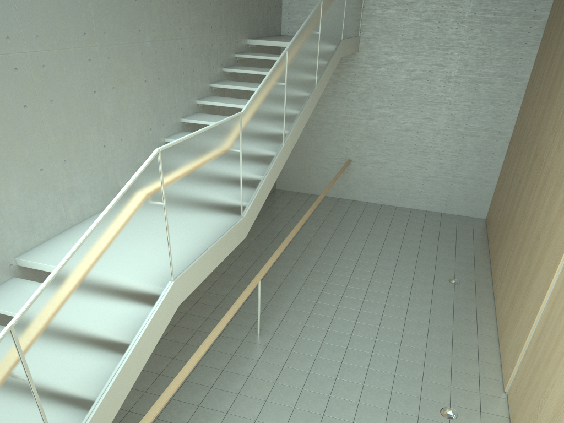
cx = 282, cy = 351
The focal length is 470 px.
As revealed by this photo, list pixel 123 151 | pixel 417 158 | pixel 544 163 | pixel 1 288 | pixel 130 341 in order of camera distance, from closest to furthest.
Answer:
pixel 130 341, pixel 1 288, pixel 123 151, pixel 544 163, pixel 417 158

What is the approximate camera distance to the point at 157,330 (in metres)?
3.69

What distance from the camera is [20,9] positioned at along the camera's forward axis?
145 inches

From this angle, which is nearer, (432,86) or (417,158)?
(432,86)

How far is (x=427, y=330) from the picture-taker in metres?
6.38

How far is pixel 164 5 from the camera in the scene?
17.9 ft

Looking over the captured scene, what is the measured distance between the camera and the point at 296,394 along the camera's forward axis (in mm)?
5222

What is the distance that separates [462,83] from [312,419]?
7.53 metres

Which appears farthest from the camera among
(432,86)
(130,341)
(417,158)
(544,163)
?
(417,158)

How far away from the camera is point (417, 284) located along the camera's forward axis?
744 cm

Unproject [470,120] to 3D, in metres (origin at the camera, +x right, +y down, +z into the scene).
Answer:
(3.64, -4.45, 9.03)

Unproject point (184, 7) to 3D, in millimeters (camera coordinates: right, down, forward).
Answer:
(-1217, -4284, 5825)

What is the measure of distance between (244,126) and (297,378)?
2703 mm

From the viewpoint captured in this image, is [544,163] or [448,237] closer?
[544,163]

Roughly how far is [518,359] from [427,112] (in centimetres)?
628

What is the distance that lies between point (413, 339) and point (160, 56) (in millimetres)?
4667

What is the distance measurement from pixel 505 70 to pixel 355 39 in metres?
2.77

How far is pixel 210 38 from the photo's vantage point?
6.61 m

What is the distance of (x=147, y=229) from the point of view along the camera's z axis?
3282 mm

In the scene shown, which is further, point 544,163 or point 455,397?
point 544,163

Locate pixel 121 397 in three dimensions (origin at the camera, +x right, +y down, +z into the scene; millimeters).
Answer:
(-1160, 332, 3394)

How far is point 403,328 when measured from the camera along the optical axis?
6.39 m

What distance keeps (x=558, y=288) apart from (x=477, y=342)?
185cm
